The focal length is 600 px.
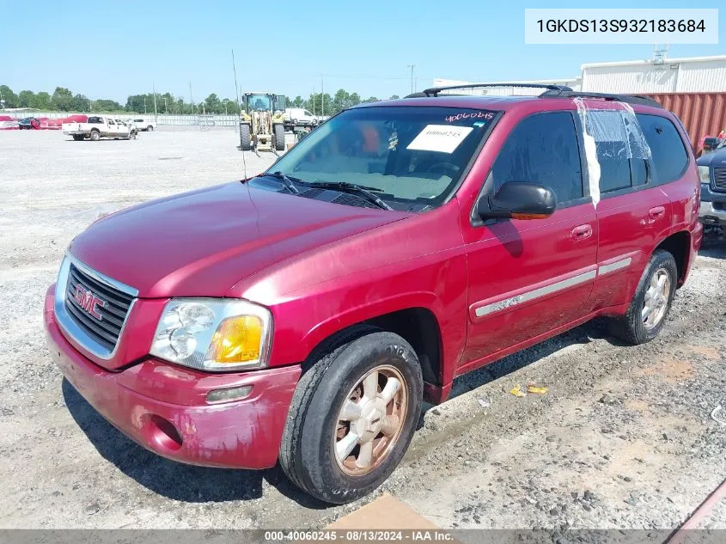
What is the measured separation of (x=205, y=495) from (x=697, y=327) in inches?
177

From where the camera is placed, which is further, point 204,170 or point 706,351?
point 204,170

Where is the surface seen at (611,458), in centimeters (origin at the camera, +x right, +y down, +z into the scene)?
(134, 100, 323)

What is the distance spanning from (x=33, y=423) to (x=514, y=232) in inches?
116

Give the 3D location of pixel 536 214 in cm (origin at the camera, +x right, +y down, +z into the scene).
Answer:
(86, -28, 297)

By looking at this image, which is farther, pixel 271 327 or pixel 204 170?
pixel 204 170

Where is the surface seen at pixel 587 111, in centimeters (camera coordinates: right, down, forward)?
(147, -105, 393)

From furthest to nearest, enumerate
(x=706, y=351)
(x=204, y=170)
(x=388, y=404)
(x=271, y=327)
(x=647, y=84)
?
(x=647, y=84) > (x=204, y=170) > (x=706, y=351) > (x=388, y=404) > (x=271, y=327)

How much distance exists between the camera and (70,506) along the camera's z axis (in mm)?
2762

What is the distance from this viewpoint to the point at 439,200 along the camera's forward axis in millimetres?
3029

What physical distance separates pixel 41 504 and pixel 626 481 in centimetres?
283

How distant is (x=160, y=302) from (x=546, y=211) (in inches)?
72.5

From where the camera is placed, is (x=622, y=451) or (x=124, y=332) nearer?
(x=124, y=332)

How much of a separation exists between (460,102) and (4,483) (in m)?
3.20

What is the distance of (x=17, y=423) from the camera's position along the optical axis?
3.46 metres

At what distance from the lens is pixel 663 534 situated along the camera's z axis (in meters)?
2.68

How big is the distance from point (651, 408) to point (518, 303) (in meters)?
1.28

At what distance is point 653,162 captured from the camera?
4.48m

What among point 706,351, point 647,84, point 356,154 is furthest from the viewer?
point 647,84

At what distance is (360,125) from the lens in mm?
3881

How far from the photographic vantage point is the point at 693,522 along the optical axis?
2725 mm

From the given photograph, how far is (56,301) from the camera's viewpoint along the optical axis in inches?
122

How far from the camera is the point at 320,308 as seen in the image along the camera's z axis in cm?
241
